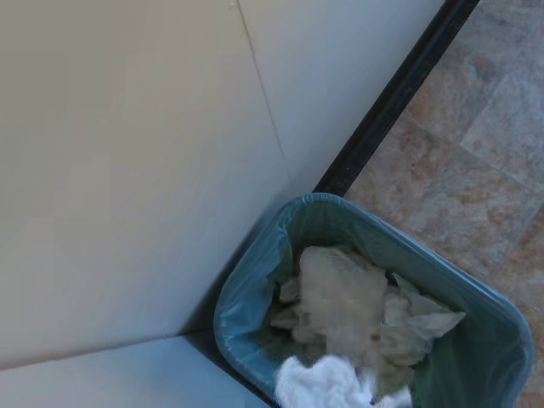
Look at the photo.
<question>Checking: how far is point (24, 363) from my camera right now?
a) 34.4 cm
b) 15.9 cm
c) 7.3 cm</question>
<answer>a</answer>
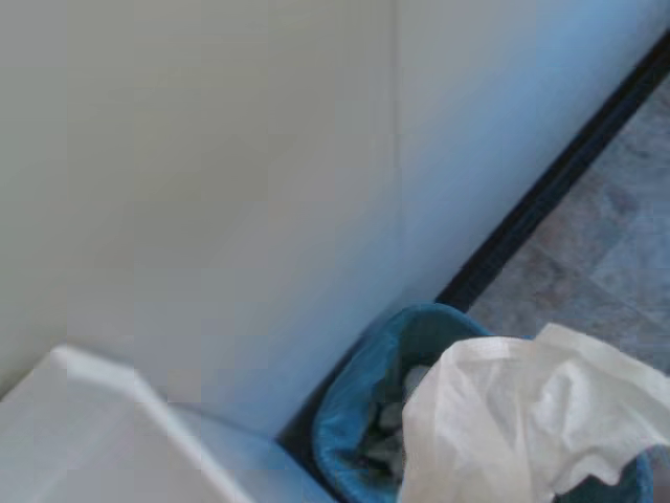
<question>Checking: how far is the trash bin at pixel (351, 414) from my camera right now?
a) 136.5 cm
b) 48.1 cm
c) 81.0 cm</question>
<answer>c</answer>
